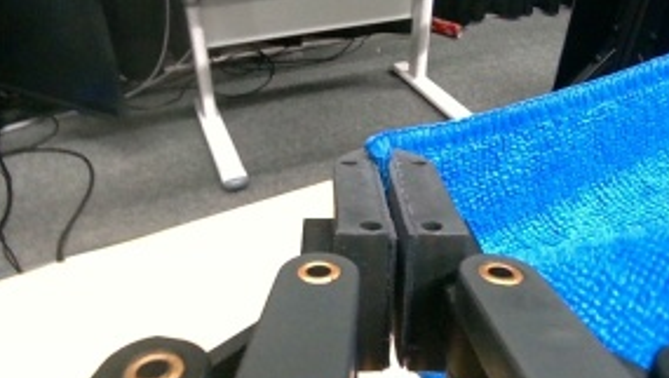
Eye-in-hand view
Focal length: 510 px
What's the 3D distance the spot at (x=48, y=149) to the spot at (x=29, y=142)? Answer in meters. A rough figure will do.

0.08

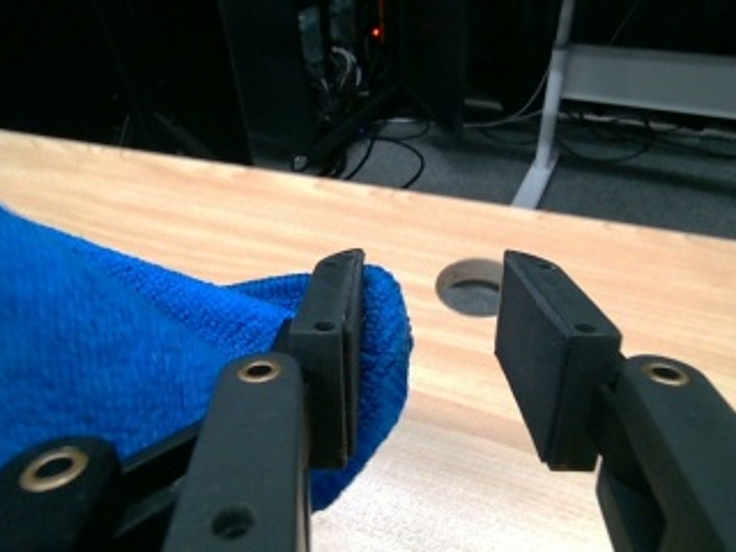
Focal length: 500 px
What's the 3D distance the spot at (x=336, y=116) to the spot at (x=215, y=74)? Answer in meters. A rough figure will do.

0.45

